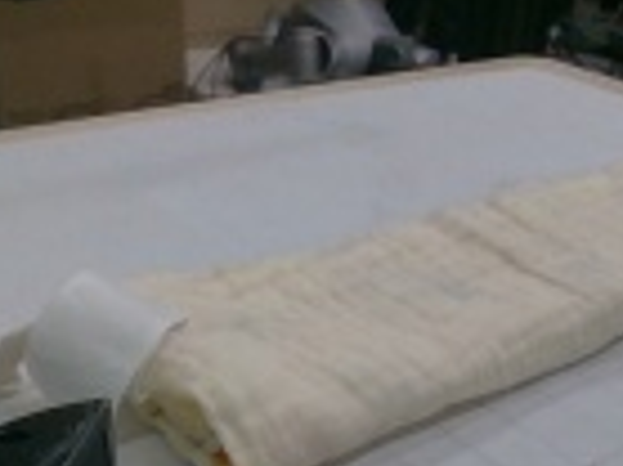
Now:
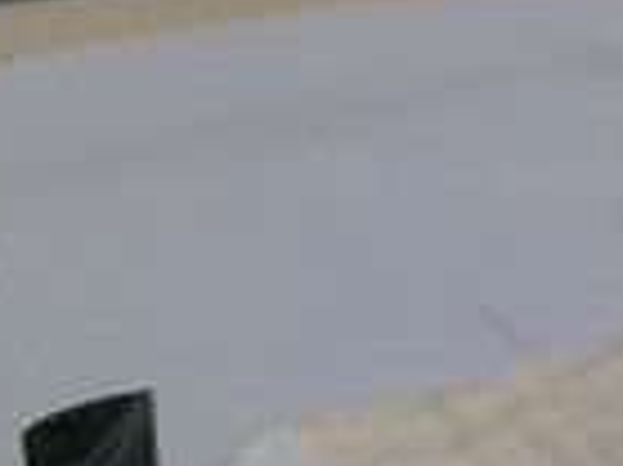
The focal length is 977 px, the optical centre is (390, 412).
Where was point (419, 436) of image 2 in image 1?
[205, 288]
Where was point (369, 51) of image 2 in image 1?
[188, 138]
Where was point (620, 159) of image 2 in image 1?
[376, 182]
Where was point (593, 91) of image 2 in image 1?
[359, 149]
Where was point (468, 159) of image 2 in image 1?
[261, 188]
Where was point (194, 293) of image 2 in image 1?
[56, 264]
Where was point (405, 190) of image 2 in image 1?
[213, 206]
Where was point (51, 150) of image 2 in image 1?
out of view
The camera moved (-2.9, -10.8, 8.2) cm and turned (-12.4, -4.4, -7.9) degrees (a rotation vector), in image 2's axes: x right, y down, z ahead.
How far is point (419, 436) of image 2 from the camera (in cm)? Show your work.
In image 1: (205, 288)
Lens distortion: small
Without the rotation = (205, 288) rotated by (12.4, 4.4, 7.9) degrees = (308, 46)
Parallax in y = 46 − 436 = -390 px
Pixels from centre = 46 − 412 = -366 px
Depth = (focal length × move down − pixels from centre × move ahead) ÷ parallax = (977 × (-10.8) − (-366) × 8.2) ÷ (-390) = (-10551.6 − (-3001.2)) ÷ (-390) = -7550.4 ÷ (-390) = 19.4 cm
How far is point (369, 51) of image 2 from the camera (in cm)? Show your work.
In image 1: (188, 138)
Lens distortion: small
Without the rotation = (188, 138) rotated by (12.4, 4.4, 7.9) degrees = (308, -126)
Parallax in y = -126 − 51 = -177 px
Pixels from centre = -126 − 412 = -538 px
Depth = (focal length × move down − pixels from centre × move ahead) ÷ parallax = (977 × (-10.8) − (-538) × 8.2) ÷ (-177) = (-10551.6 − (-4411.6)) ÷ (-177) = -6140 ÷ (-177) = 34.7 cm
